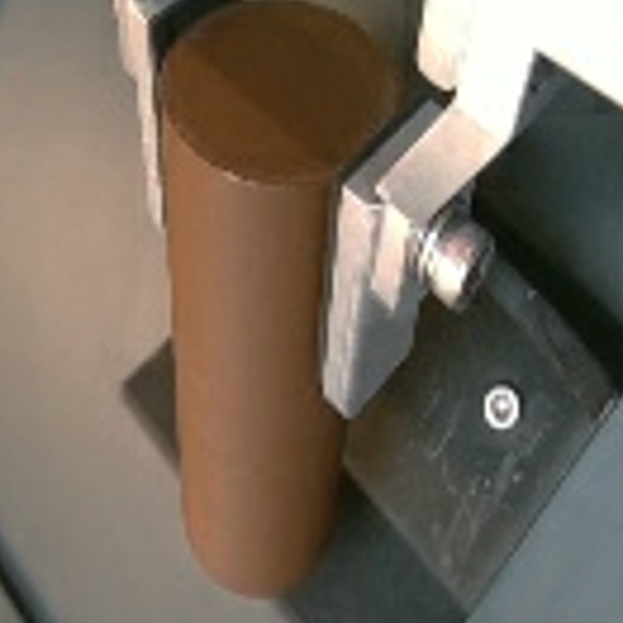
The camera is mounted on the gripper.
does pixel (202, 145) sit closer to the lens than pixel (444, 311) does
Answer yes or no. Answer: yes
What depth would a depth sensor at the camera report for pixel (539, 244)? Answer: Approximately 223mm.
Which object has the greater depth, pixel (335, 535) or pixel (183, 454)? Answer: Pixel (335, 535), by depth.
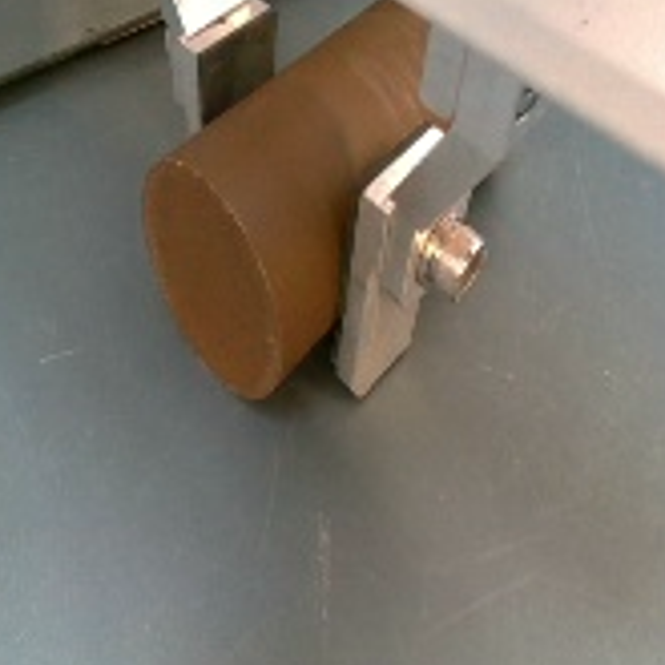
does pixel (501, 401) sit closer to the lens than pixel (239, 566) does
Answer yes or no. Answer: no
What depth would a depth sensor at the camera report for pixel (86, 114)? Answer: Approximately 178mm.
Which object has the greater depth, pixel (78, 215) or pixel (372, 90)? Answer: Pixel (78, 215), by depth.
